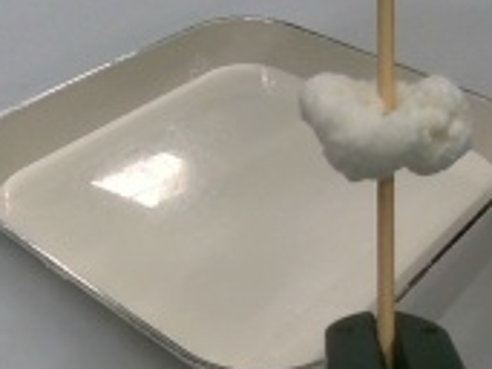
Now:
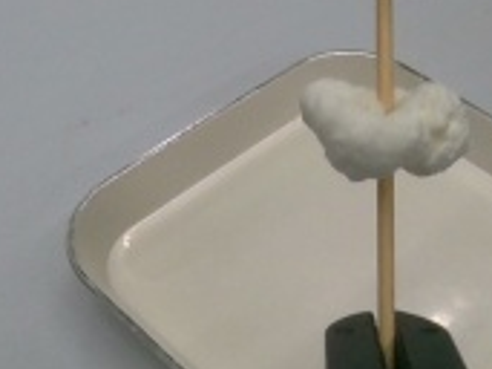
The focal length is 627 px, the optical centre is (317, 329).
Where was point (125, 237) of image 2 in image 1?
[16, 177]
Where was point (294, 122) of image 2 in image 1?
[191, 84]
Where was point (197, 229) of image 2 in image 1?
[88, 169]
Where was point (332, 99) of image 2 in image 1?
moved
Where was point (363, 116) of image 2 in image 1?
moved
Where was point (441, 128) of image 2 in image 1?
moved
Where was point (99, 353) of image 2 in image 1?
out of view
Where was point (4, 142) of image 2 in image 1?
out of view
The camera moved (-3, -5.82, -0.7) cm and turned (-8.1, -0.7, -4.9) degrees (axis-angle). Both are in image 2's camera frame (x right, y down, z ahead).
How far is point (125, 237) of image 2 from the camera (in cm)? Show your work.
Same point in image 1: (16, 177)
Lens distortion: small
With the camera's turn undone = (16, 177) rotated by (8.1, 0.7, 4.9) degrees = (29, 54)
Parallax in y = 54 − 237 = -183 px
Pixels from centre = 54 − 329 = -275 px
Depth = (focal length × move down − pixels from centre × move ahead) ÷ parallax = (627 × (-5.82) − (-275) × (-0.7)) ÷ (-183) = (-3649.14 − 192.5) ÷ (-183) = -3841.64 ÷ (-183) = 21.0 cm
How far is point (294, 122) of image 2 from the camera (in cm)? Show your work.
Same point in image 1: (191, 84)
Lens distortion: small
With the camera's turn undone = (191, 84) rotated by (8.1, 0.7, 4.9) degrees = (217, -35)
Parallax in y = -35 − 122 = -157 px
Pixels from centre = -35 − 329 = -364 px
Depth = (focal length × move down − pixels from centre × move ahead) ÷ parallax = (627 × (-5.82) − (-364) × (-0.7)) ÷ (-157) = (-3649.14 − 254.8) ÷ (-157) = -3903.94 ÷ (-157) = 24.9 cm
